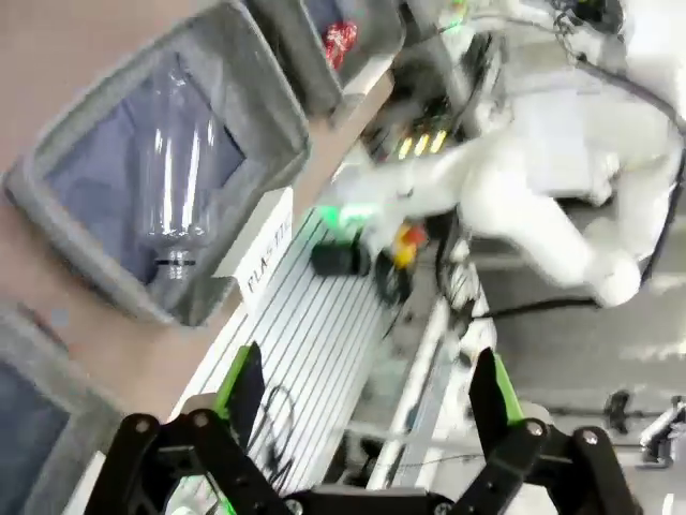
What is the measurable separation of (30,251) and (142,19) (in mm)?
262

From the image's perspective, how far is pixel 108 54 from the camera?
0.917ft

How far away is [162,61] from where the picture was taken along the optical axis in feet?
1.113

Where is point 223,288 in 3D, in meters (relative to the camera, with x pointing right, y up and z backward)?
(-0.127, -0.010, -0.372)

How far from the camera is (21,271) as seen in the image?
10.12 inches

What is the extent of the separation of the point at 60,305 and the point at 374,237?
64.4 centimetres

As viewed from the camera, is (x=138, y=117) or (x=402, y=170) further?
(x=402, y=170)

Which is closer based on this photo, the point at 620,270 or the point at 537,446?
the point at 537,446

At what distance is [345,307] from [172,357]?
0.508 m

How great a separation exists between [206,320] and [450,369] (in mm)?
874

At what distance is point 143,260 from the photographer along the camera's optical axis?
358 millimetres

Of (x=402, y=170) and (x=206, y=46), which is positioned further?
(x=402, y=170)

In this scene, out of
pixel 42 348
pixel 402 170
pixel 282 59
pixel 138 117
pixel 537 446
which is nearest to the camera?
pixel 537 446

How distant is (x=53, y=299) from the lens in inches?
11.20

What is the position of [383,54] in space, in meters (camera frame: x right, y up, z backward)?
(0.056, 0.385, -0.590)

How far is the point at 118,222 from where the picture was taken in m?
0.332

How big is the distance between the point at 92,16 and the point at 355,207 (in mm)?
615

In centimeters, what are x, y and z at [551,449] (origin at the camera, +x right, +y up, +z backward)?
(5.6, -4.8, -9.0)

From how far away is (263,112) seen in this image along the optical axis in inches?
17.12

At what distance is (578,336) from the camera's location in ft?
6.520

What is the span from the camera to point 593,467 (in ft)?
0.250

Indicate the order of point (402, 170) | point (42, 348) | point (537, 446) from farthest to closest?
point (402, 170), point (42, 348), point (537, 446)

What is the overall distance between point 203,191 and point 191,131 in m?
0.072
